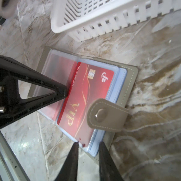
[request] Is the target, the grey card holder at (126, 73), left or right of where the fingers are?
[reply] right
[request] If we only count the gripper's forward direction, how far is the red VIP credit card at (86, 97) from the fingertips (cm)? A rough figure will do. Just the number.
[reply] 4
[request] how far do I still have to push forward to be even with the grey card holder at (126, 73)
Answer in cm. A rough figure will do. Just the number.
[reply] 4
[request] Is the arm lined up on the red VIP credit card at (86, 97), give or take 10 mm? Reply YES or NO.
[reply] NO
